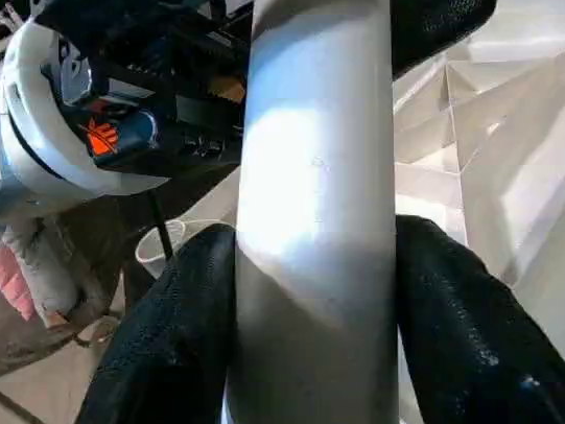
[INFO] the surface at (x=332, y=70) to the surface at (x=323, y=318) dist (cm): 5.3
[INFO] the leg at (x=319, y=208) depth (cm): 8.7
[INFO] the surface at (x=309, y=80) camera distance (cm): 9.1
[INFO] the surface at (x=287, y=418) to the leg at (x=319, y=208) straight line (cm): 4.3
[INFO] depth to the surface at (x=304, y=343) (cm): 8.3
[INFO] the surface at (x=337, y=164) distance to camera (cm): 8.8
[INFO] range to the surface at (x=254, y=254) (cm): 9.0
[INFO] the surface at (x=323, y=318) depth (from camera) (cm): 8.4
